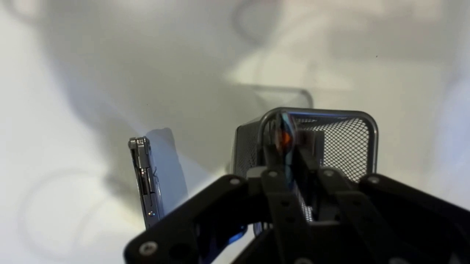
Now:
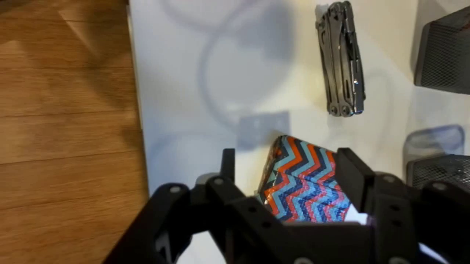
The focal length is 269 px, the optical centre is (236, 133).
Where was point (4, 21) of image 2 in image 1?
out of view
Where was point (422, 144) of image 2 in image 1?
hidden
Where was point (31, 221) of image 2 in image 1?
out of view
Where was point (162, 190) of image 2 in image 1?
on the gripper
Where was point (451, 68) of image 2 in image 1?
hidden
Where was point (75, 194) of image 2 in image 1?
hidden
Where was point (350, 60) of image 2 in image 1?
[144, 195]
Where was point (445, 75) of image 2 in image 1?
hidden
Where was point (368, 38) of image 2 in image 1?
[197, 155]
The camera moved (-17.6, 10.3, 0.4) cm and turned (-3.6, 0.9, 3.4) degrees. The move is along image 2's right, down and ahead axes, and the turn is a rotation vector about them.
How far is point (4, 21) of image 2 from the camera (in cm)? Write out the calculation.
Match in image 1: out of view, so can't triangulate
Depth by eye ≈ 76.3 cm
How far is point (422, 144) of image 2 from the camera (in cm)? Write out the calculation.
Match in image 1: hidden, so can't triangulate
Depth by eye ≈ 31.4 cm
